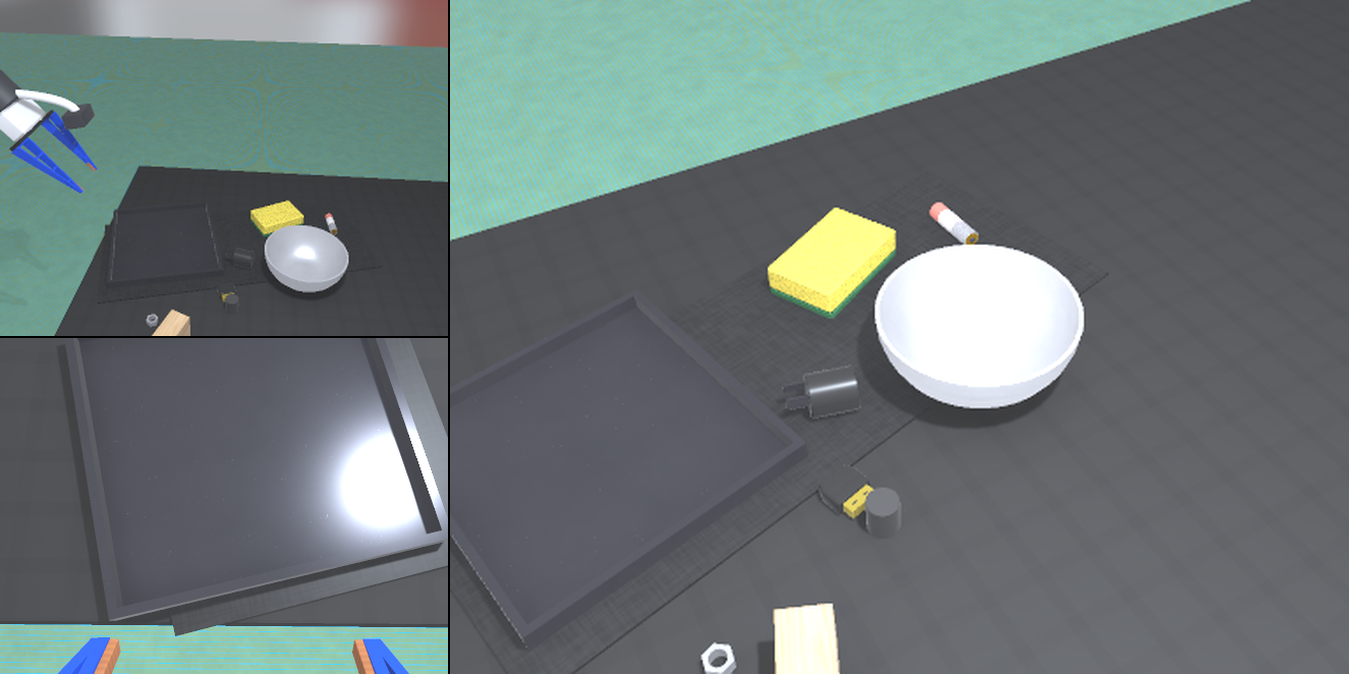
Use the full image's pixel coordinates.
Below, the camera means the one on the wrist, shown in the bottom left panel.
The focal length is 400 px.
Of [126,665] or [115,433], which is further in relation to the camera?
[126,665]

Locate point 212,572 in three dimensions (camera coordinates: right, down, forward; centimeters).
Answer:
(-0.6, 4.1, 24.2)

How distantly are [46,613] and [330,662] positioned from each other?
798 millimetres

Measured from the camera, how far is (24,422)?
285 mm

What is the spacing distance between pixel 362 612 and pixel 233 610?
7.9 centimetres

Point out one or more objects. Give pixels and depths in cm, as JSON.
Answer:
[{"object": "tray", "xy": [244, 445], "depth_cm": 26.5}]

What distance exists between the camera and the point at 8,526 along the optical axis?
0.869 feet

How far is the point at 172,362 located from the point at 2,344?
122mm

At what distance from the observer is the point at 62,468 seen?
10.79 inches

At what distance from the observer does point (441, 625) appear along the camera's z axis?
0.753 feet

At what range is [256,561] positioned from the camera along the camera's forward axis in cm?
24.2

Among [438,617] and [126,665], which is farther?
[126,665]

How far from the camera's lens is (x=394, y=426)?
0.262 metres

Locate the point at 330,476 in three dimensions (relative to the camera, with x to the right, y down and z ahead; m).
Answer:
(0.069, -0.019, 0.255)

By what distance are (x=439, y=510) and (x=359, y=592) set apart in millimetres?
69

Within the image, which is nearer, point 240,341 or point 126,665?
point 240,341

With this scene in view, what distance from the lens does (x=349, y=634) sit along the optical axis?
35.79 inches

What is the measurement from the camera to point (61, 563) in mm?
256
